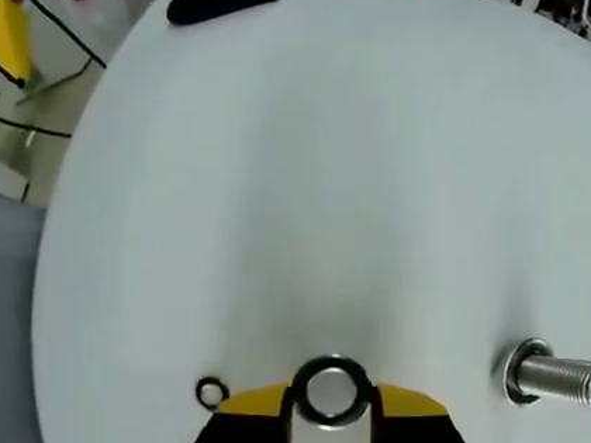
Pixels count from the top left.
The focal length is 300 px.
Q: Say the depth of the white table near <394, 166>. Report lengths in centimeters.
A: About 15.5 cm from the camera.
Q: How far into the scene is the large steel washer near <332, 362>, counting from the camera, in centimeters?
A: Roughly 12.0 cm from the viewpoint.
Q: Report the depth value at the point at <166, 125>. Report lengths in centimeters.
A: About 18.4 cm.
